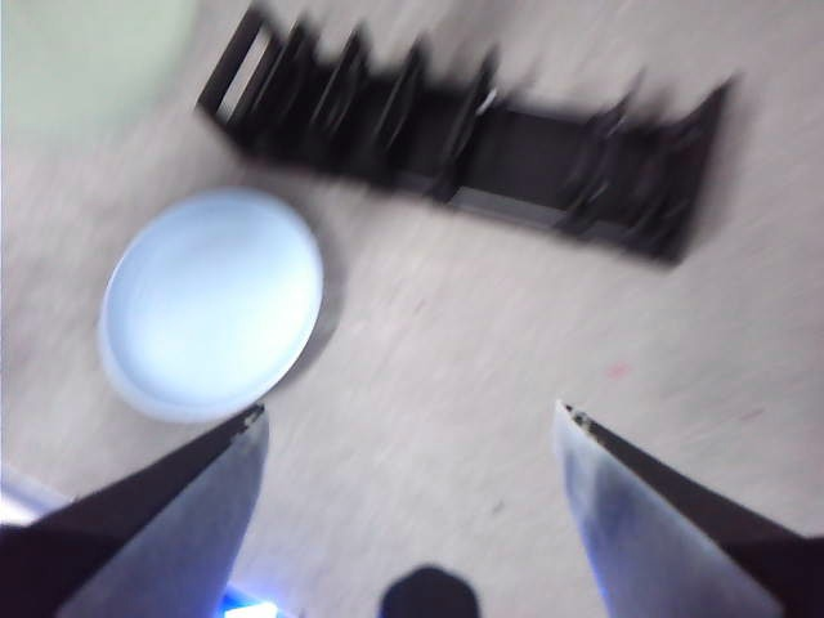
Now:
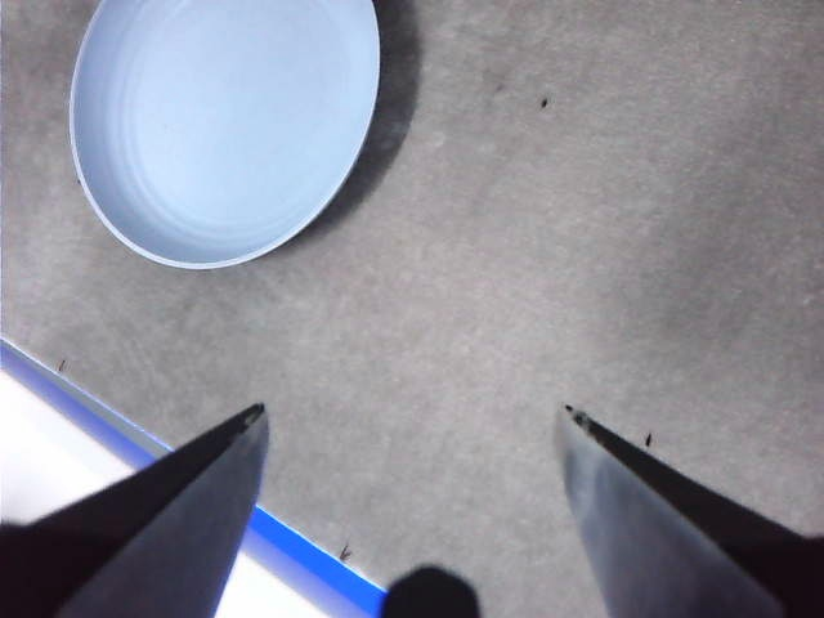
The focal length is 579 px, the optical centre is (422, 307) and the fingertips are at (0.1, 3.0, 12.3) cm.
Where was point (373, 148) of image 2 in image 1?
[317, 333]
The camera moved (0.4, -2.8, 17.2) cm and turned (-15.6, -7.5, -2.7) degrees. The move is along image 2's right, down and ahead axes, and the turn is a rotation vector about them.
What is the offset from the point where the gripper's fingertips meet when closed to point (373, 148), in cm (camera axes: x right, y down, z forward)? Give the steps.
In image 1: (317, 333)
Lens distortion: small
With the camera's turn undone = (317, 333) rotated by (15.6, 7.5, 2.7) degrees = (395, 170)
Disparity in x = 395 - 373 = 22 px
Pixels from centre = 395 - 422 = -27 px
Depth = (focal length × move right - pixels from centre × move ahead) / disparity = (579 × 0.4 - (-27) × 17.2) / 22 = (231.6 - (-464.4)) / 22 = 696 / 22 = 31.6 cm
Right of the camera = (x - centre x) × depth / focal length = (373 - 422) × 31.6 / 579 = -2.7 cm
Down from the camera = (y - centre y) × depth / focal length = (148 - 307) × 31.6 / 579 = -8.7 cm
From the fingertips = (right, down, depth) - fingertips = (-2.7, -8.7, 31.6) - (0.1, 3.0, 12.3) = (-2.8, -11.7, 19.3) cm
Between the fingers? no
